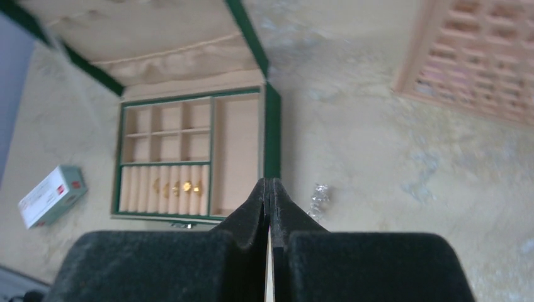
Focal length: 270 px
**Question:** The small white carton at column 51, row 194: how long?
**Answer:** Approximately 124 mm

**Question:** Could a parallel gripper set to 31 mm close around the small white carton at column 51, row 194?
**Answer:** No

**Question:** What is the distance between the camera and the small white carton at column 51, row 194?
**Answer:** Approximately 450 mm

